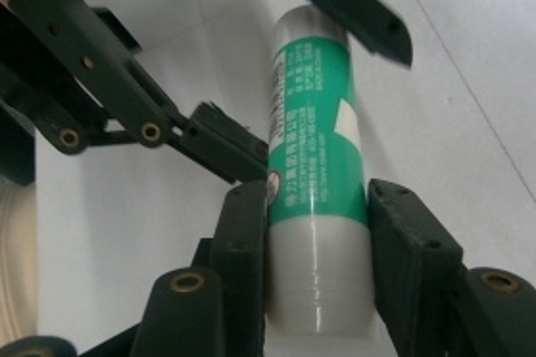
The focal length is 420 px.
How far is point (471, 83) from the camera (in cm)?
15.3
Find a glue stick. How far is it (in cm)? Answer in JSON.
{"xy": [321, 283], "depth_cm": 7.3}
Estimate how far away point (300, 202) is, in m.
0.08
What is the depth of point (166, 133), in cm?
11.6
